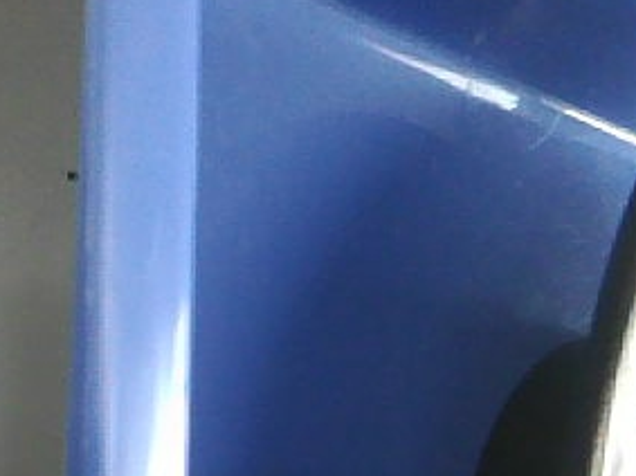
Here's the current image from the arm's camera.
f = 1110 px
What's the z-distance of the spot at (580, 5) from the camera? 217 mm
So how far away from us is the spot at (592, 203) in this picture? 271 mm
which one closer to camera, the spot at (398, 335) or the spot at (205, 304)? The spot at (205, 304)
Checking: how far is the spot at (389, 461) from my camera right now? 218 mm
